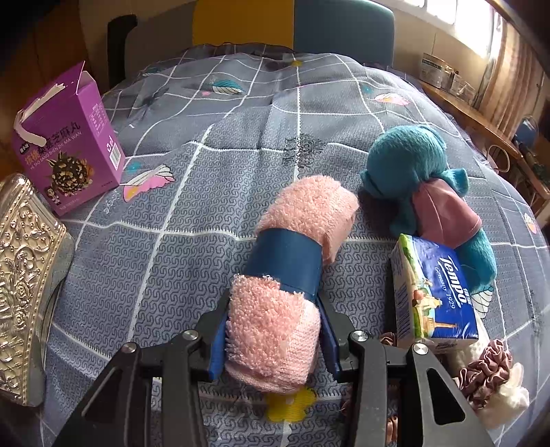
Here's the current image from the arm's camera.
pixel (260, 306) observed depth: 0.083m
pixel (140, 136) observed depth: 0.235m
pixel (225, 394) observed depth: 0.083m
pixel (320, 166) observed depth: 0.192m
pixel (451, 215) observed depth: 0.118m
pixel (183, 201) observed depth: 0.165m
